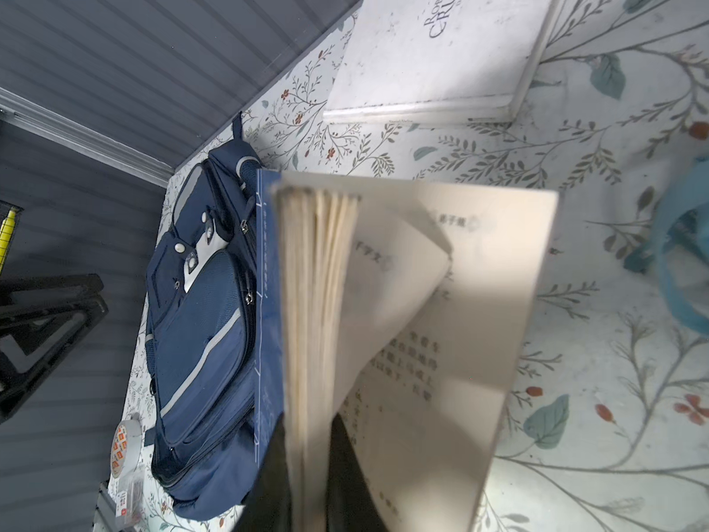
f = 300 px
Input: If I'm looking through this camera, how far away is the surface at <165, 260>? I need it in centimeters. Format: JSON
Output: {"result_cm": 51.3}
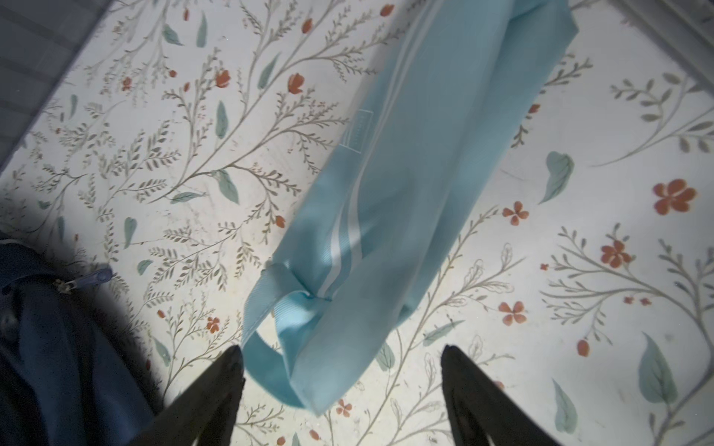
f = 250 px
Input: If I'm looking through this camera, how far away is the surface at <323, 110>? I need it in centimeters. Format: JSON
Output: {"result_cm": 18.9}
